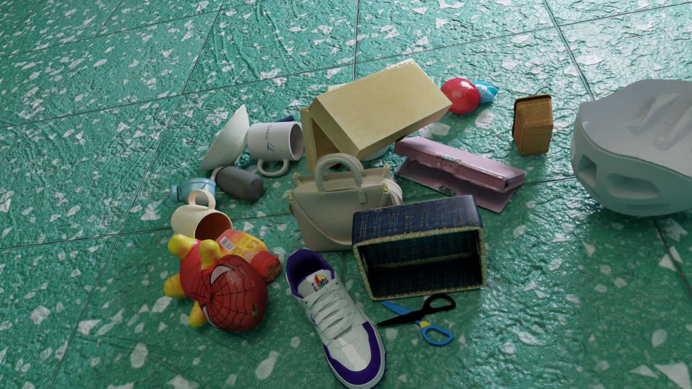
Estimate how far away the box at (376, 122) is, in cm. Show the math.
Edge pixels: (306, 160), (450, 101)
Actual span ≈ 28.7 cm
Apparent span = √((450 - 306)² + (160 - 101)²) = 156 px
Focal length ≈ 500 px
Distance from the camera = focal length · actual span / apparent span = 500 · 28.7 / 156 = 92.0 cm
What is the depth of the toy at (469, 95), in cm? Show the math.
Edge pixels: (441, 90), (497, 90)
Actual span ≈ 12.1 cm
Apparent span = 497 - 441 = 56 px
Distance from the camera = focal length · actual span / apparent span = 500 · 12.1 / 56 = 108.0 cm
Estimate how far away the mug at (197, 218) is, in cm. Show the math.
Edge pixels: (170, 223), (232, 223)
Actual span ≈ 11.9 cm
Apparent span = 232 - 170 = 62 px
Distance from the camera = focal length · actual span / apparent span = 500 · 11.9 / 62 = 96.0 cm
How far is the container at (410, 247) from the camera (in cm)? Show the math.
Edge pixels: (354, 257), (483, 239)
Actual span ≈ 20.0 cm
Apparent span = √((483 - 354)² + (257 - 239)²) = 130 px
Distance from the camera = focal length · actual span / apparent span = 500 · 20.0 / 130 = 76.9 cm
